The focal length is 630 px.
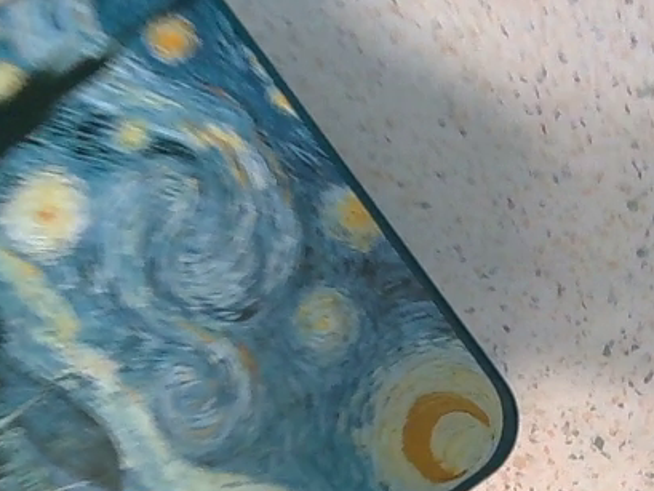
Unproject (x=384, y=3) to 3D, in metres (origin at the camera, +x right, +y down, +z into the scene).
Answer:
(0.023, -0.093, 0.249)

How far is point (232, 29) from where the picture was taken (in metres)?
0.17

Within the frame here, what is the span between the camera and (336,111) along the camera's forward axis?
241mm

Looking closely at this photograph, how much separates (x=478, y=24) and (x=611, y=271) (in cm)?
10.6

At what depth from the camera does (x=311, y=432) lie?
139mm

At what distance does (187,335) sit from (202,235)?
0.95 inches

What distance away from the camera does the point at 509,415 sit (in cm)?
13.4

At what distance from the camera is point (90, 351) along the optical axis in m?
0.15

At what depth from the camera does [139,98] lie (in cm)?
16.7

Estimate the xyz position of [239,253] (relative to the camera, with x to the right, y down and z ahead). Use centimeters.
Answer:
(-2.1, 0.2, 15.2)

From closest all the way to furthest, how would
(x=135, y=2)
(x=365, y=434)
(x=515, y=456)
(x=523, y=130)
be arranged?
1. (x=365, y=434)
2. (x=135, y=2)
3. (x=515, y=456)
4. (x=523, y=130)

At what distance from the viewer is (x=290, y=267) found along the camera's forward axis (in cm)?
14.9

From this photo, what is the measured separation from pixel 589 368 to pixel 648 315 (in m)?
0.03

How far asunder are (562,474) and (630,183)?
0.345 ft

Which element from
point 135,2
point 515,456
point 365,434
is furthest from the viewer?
point 515,456

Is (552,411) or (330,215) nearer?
(330,215)

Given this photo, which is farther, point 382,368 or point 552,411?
point 552,411

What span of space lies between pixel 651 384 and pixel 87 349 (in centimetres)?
17.4

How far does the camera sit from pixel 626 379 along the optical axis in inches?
7.91

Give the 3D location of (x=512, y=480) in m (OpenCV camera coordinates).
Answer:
(0.062, 0.078, 0.198)

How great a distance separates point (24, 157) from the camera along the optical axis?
16.7cm

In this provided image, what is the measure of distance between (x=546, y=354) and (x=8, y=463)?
16.1 centimetres

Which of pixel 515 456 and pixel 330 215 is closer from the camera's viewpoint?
pixel 330 215
